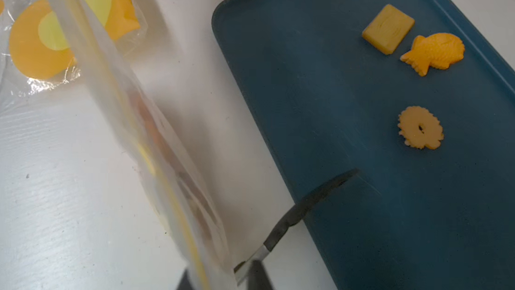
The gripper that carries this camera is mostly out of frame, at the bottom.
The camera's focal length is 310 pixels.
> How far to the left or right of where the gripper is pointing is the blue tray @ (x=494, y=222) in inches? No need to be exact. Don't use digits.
Nine inches to the right.
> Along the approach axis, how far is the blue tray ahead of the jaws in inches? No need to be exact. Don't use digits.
Five inches.
